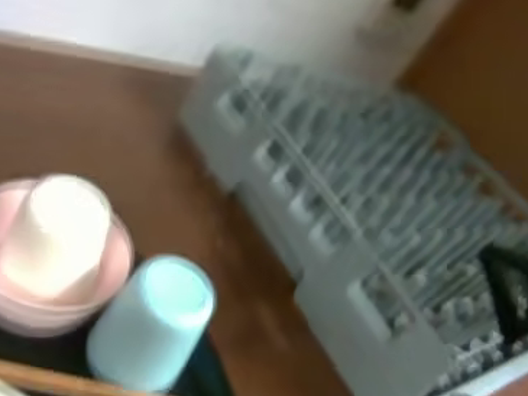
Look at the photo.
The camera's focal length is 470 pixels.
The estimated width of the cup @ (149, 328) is 6.2 cm.
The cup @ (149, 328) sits 29.9 cm from the camera.
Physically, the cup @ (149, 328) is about 10.0 cm in length.
